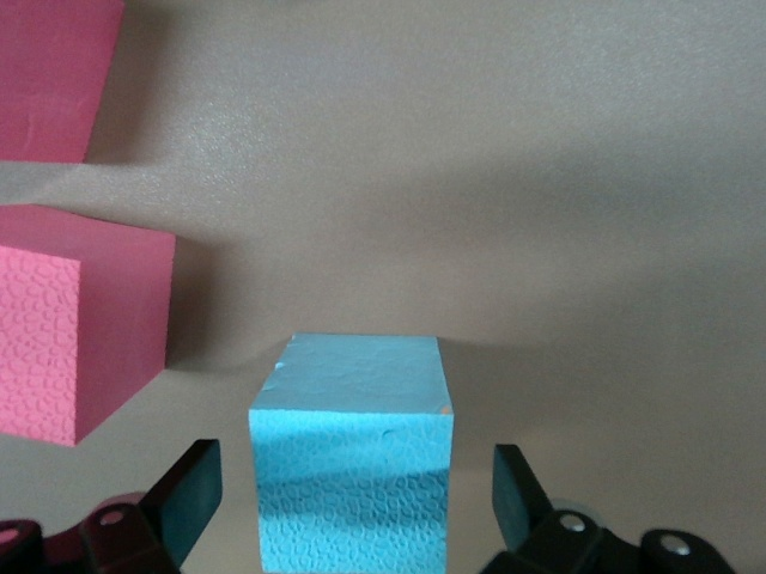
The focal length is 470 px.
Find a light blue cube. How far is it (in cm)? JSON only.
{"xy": [354, 449], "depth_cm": 13.2}
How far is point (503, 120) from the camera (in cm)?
16.9
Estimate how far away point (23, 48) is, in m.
0.131
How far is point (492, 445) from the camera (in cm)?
20.2
